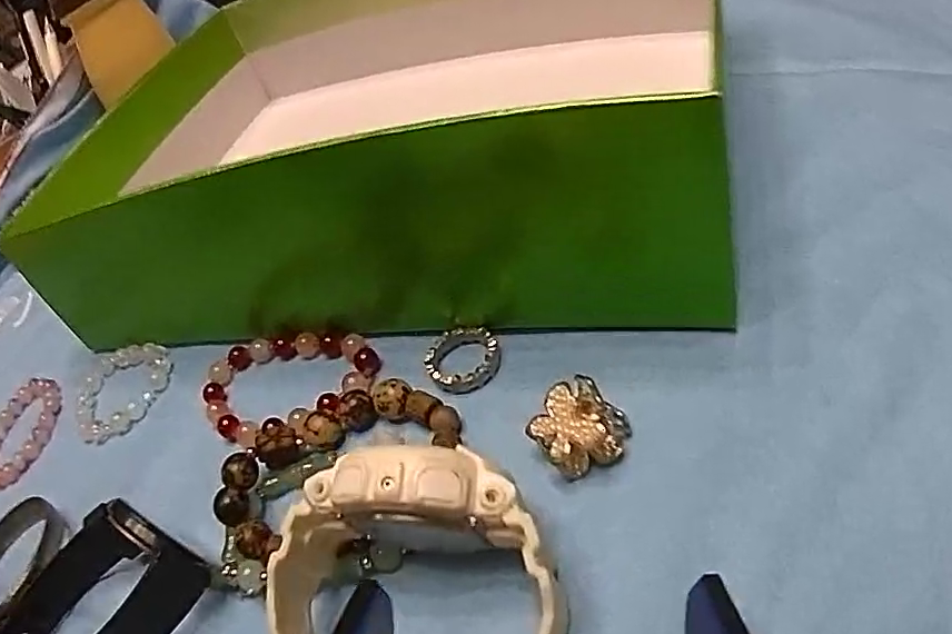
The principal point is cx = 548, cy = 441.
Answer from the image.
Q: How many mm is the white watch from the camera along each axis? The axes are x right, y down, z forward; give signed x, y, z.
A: (-25, 15, 131)
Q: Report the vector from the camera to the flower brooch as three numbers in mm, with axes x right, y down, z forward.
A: (9, 3, 162)
